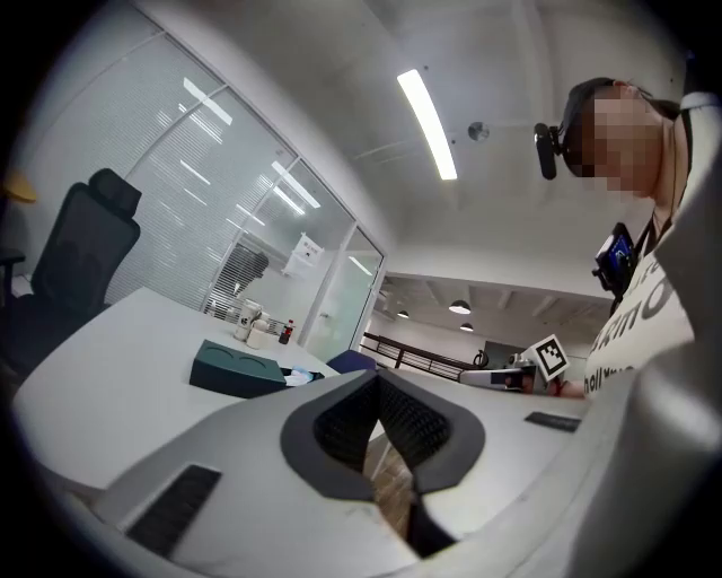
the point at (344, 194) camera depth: 2.11 m.
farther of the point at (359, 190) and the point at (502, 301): The point at (502, 301).
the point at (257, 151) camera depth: 1.15 m.
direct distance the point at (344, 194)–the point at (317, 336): 1.91 m.
